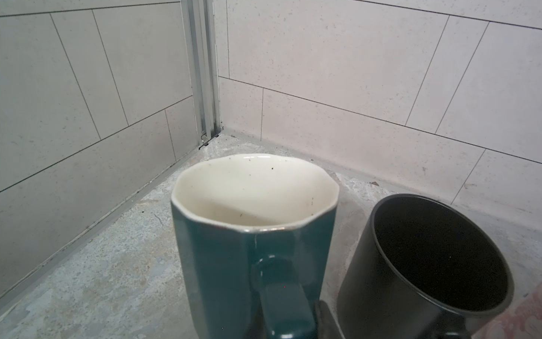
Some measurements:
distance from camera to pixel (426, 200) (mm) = 175
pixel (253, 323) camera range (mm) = 76
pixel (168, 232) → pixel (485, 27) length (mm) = 379
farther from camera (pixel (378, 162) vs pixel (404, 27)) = pixel (378, 162)
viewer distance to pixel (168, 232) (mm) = 263
